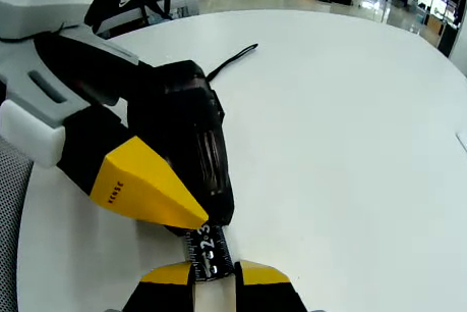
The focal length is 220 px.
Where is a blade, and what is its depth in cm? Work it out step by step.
Location: (210, 252)
Edge pixels: (189, 258), (227, 248)
Size in pixels = sqrt((227 - 189)^2 + (258 - 248)^2) = 39 px
Actual size ≈ 2.2 cm
Distance = focal length * actual size / size in pixels = 220 * 2.2 / 39 = 12.4 cm
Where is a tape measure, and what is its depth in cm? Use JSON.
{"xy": [192, 140], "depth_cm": 9.4}
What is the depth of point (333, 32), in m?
0.33
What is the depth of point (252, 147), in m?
0.18
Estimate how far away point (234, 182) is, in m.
0.16
